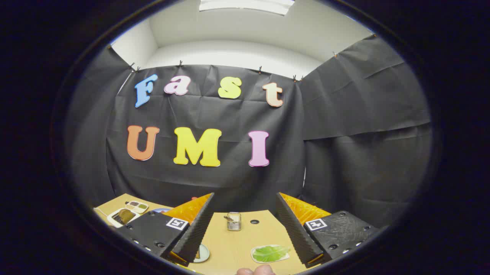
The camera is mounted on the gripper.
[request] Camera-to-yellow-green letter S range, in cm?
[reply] 94.8
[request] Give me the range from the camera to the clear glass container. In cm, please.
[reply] 49.1
